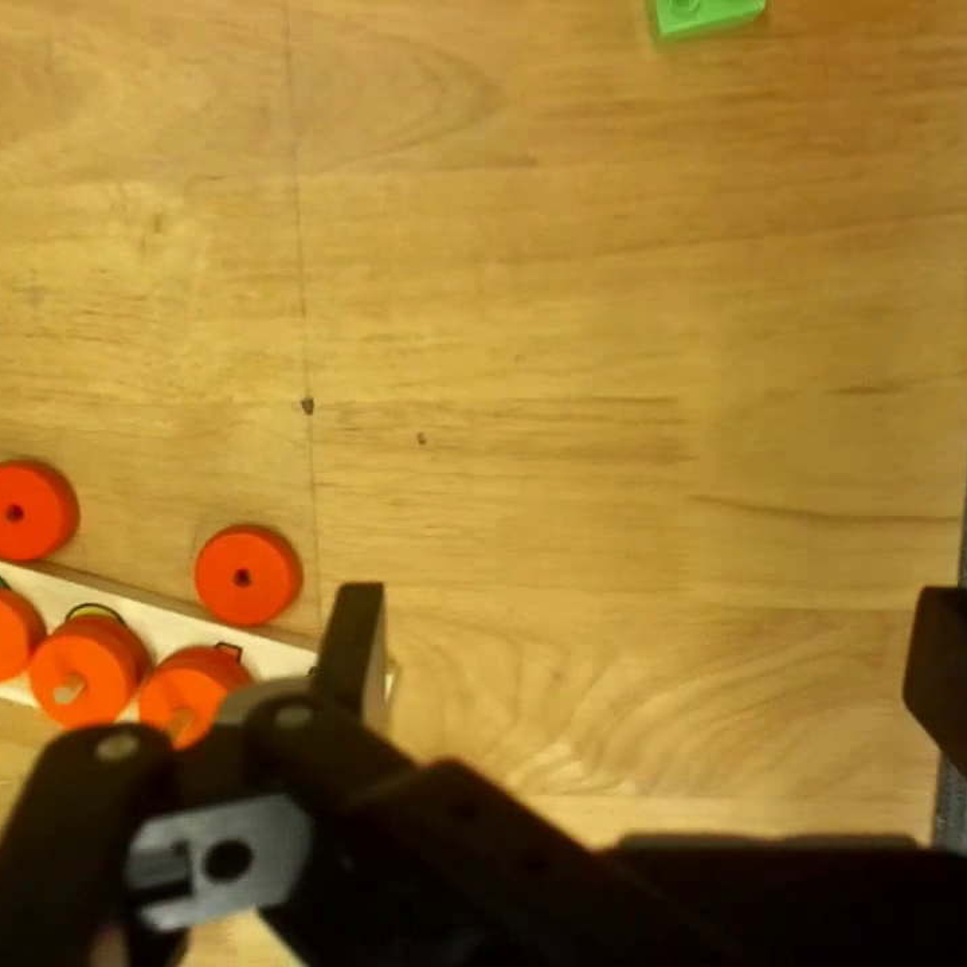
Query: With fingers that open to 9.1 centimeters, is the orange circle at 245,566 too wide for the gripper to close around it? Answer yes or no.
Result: no
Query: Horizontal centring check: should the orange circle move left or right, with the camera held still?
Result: right
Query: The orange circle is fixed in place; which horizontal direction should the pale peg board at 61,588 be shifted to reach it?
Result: right
